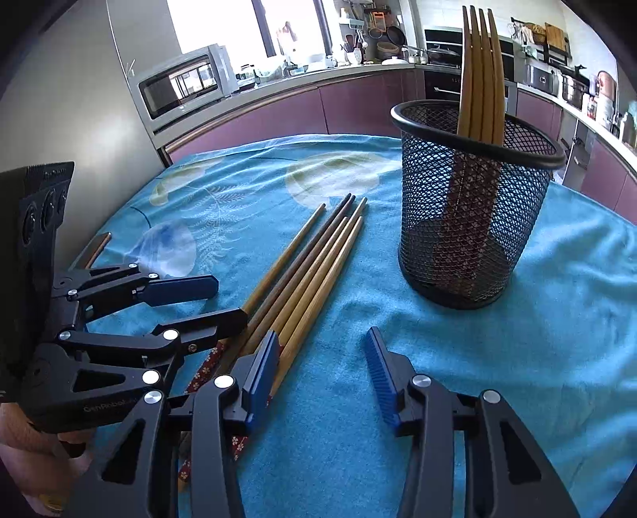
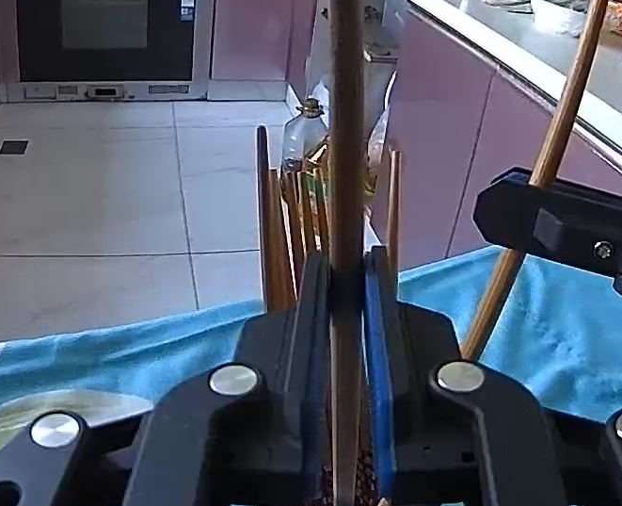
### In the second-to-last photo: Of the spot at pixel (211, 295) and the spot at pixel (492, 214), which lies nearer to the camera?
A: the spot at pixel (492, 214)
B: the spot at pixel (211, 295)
A

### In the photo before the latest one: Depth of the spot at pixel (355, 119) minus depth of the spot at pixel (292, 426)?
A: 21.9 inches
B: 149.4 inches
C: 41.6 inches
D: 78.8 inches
C

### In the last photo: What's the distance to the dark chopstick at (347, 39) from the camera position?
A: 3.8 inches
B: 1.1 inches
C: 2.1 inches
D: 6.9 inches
A

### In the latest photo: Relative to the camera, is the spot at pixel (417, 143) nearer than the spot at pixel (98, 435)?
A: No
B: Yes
A

